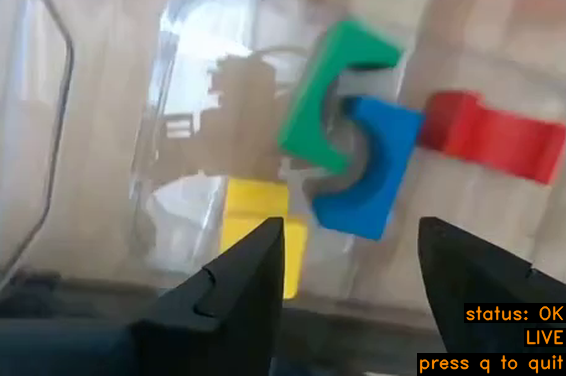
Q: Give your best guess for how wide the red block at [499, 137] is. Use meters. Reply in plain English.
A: Something like 0.028 m.
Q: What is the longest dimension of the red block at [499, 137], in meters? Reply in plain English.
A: Estimated 0.067 m.
